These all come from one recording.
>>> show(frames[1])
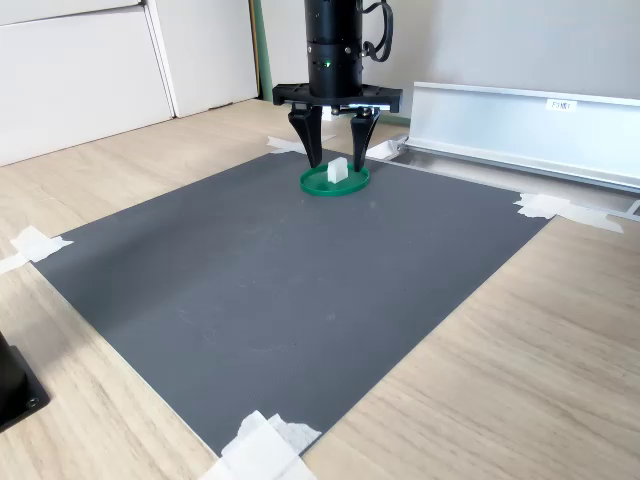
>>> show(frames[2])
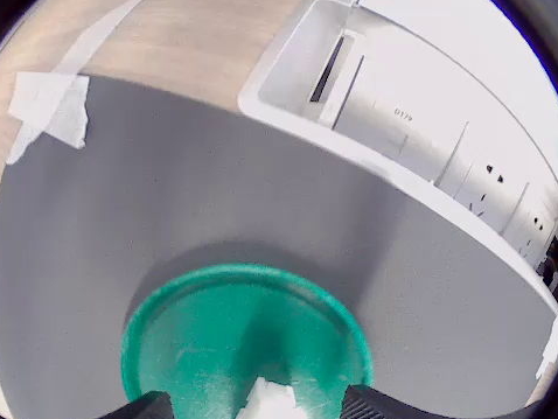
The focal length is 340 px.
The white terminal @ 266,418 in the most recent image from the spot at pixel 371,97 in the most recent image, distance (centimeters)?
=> about 12.7 cm
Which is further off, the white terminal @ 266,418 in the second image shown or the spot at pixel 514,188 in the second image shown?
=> the spot at pixel 514,188 in the second image shown
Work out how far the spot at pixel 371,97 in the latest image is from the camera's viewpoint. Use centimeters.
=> about 12.2 cm
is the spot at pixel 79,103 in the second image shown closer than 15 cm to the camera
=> yes
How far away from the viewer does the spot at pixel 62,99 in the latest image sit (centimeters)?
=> about 10.7 cm
